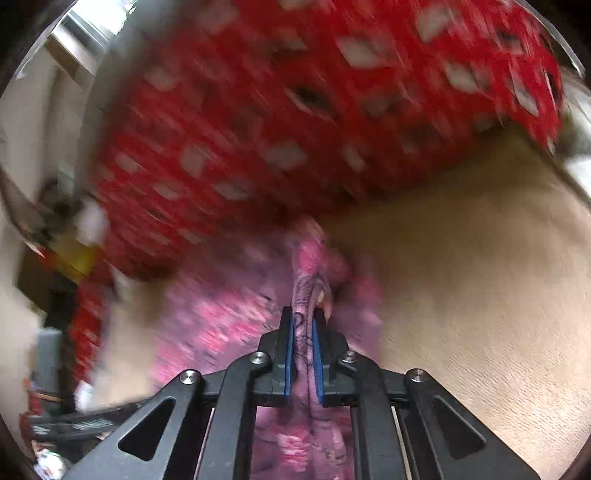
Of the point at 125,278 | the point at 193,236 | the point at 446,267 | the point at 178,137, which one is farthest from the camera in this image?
the point at 125,278

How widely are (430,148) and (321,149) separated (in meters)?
0.107

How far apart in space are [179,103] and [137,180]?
153 mm

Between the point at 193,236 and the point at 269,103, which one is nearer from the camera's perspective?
the point at 269,103

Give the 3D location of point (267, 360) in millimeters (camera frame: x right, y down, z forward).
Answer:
(-11, 39, 76)

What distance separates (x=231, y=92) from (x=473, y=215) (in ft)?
0.736

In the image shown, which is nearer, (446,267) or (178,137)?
(446,267)

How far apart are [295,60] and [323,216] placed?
0.150 m

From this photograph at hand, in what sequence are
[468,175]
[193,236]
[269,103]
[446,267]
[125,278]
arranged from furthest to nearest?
[125,278]
[193,236]
[269,103]
[468,175]
[446,267]

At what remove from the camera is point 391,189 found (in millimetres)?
189

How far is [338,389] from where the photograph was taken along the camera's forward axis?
0.065 metres

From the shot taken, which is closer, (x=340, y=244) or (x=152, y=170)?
(x=340, y=244)

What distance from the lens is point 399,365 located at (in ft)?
0.332

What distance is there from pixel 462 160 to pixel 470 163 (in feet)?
0.034

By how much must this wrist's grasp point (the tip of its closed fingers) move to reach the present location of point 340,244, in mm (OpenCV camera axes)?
(33, -43, 50)

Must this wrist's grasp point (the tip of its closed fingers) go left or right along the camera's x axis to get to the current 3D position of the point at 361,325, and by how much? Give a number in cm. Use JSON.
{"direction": "right", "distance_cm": 3.7}

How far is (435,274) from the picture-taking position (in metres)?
0.118

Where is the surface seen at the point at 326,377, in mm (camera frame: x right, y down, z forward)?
(10, 44, 71)

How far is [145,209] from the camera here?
1.029ft

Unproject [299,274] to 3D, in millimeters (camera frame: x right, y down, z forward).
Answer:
(0, 12, 132)

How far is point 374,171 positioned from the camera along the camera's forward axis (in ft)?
0.679

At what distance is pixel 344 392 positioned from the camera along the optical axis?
0.210 feet

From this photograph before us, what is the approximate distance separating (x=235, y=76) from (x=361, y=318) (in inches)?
8.69

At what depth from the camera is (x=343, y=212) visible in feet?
0.675

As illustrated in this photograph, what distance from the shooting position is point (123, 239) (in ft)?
1.334

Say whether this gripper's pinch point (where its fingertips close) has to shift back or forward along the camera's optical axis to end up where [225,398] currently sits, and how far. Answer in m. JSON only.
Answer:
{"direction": "back", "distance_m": 0.074}

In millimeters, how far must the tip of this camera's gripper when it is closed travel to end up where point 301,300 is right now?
14
